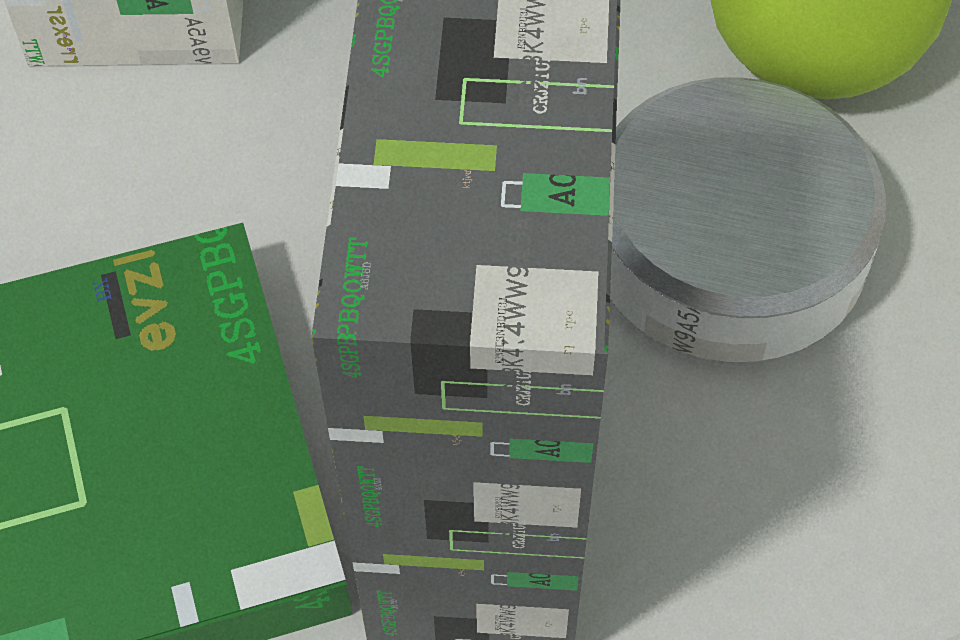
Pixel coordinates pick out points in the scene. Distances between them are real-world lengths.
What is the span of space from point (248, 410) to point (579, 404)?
164 millimetres

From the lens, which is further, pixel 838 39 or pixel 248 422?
pixel 838 39

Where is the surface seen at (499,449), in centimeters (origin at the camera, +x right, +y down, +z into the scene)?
(0.4, 2.7, 35.5)

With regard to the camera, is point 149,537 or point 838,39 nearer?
point 149,537

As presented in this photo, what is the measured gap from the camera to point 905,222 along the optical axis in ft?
1.752

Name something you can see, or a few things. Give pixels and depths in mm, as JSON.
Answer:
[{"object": "can", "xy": [741, 219], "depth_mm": 493}]

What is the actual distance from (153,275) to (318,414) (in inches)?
2.46

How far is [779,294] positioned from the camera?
1.575 ft

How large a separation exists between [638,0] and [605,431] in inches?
6.44

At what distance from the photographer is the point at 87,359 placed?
485mm

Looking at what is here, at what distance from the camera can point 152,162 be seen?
54.8cm

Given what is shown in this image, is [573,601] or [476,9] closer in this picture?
[476,9]

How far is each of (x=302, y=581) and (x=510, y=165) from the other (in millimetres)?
158

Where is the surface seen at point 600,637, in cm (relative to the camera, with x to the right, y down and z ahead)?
(3.3, 8.6, 46.6)

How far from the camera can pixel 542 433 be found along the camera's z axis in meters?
0.347

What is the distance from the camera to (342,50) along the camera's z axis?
0.571 meters

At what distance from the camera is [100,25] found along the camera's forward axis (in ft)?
1.805

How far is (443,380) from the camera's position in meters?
0.331
